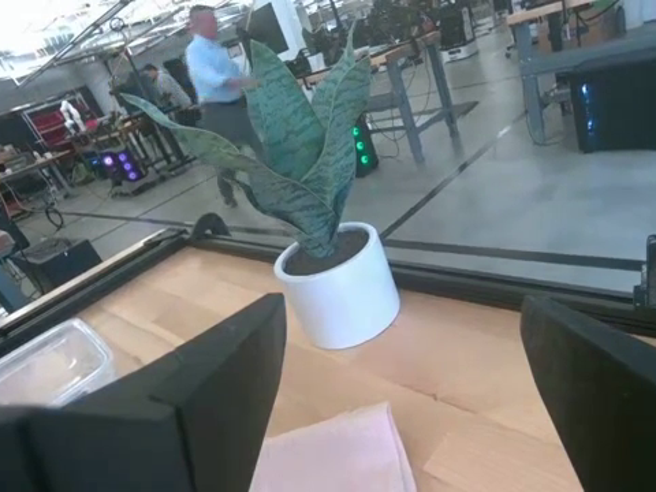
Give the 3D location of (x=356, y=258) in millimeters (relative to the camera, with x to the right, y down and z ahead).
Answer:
(23, 10, 351)

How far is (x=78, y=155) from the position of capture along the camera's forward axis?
3.86 meters

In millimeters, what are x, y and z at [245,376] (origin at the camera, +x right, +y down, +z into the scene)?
(-14, 22, 77)

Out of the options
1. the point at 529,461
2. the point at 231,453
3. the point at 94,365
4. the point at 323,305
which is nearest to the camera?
the point at 231,453

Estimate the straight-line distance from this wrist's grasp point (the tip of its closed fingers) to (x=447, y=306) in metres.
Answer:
0.28

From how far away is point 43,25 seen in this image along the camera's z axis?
3592 millimetres

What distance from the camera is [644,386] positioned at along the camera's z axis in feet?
0.21

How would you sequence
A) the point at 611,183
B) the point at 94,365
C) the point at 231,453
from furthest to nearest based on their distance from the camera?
1. the point at 611,183
2. the point at 94,365
3. the point at 231,453

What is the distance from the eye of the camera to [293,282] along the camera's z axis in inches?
14.19

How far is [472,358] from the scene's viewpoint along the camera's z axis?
1.016 ft

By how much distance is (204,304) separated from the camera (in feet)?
1.82

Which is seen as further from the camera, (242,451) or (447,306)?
(447,306)

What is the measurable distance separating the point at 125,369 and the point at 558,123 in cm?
306.2

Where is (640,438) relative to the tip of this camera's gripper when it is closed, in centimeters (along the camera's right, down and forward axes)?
(2.8, 1.2, -4.3)

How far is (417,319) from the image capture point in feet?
1.23

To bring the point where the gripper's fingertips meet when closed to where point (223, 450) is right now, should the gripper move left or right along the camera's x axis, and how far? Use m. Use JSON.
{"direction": "left", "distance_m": 0.037}

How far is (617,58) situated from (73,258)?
308.2cm

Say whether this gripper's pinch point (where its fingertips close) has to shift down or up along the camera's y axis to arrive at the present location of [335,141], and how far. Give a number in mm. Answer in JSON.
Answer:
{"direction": "up", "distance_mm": 92}

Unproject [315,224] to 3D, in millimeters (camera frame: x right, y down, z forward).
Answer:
(-10, -17, 359)

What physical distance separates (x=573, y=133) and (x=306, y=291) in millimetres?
2937

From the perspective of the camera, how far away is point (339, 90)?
0.28 metres

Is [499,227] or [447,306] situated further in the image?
[499,227]

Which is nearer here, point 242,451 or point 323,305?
point 242,451

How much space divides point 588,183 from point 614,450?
258.2cm

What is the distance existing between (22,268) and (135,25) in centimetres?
233.8

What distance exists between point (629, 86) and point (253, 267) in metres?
2.65

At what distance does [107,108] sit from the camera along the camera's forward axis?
3872mm
